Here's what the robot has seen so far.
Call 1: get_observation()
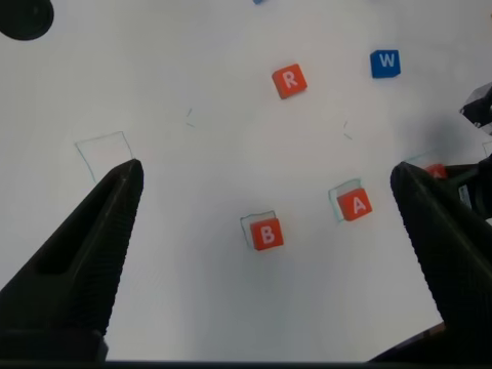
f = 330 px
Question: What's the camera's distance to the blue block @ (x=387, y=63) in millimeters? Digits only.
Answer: 398

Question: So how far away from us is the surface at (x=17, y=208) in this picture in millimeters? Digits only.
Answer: 321

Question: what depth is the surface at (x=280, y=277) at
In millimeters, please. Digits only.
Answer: 373

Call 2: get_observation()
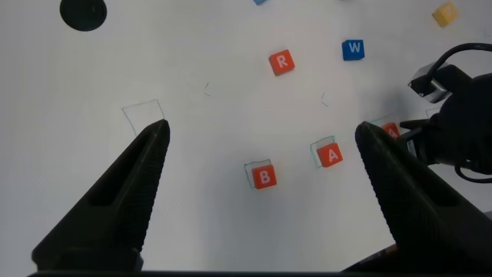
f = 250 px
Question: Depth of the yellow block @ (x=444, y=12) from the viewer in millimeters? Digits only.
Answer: 435

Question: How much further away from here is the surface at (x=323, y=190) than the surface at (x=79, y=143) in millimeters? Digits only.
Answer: 61

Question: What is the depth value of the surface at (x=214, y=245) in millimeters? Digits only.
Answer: 354

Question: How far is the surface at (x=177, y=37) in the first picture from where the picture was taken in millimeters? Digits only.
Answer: 362

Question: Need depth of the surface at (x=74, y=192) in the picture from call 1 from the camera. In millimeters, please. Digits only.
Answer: 333

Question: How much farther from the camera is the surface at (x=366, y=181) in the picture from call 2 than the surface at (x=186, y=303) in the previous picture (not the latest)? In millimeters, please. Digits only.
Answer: 55

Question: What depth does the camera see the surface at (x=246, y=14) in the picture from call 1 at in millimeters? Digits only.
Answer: 380

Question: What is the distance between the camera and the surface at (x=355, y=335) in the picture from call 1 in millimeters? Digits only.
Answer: 388

